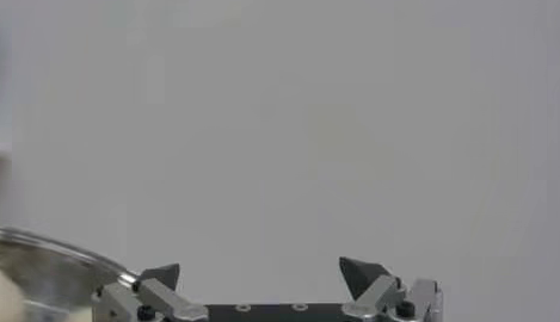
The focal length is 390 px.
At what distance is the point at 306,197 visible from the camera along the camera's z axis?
0.573 metres

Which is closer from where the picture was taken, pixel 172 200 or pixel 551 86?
pixel 551 86

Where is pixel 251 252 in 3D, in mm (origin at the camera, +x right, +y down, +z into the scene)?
(-44, 136, 581)

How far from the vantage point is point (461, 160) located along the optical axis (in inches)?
20.42

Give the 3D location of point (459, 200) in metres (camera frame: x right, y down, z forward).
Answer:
(0.220, 0.050, 0.506)

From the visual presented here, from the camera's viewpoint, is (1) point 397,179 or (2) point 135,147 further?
(2) point 135,147

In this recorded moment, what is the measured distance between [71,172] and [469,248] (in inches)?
27.91

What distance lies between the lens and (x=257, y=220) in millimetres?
590

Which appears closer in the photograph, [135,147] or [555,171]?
[555,171]

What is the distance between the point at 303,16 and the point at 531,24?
314mm

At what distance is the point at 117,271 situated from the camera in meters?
0.422

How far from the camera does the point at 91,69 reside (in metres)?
0.805

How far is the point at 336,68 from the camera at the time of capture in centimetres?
61.4

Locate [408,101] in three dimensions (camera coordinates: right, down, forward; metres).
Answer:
(0.176, -0.081, 0.563)

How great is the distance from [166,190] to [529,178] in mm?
520

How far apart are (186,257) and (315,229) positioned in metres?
0.217

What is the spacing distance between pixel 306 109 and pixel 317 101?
0.063 ft

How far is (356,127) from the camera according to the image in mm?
577

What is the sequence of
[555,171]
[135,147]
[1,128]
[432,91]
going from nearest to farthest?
[555,171] < [432,91] < [135,147] < [1,128]

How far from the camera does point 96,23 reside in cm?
83.4

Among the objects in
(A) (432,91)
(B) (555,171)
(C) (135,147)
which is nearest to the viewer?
(B) (555,171)

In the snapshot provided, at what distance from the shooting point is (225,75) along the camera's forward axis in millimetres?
678

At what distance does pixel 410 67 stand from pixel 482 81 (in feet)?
0.307
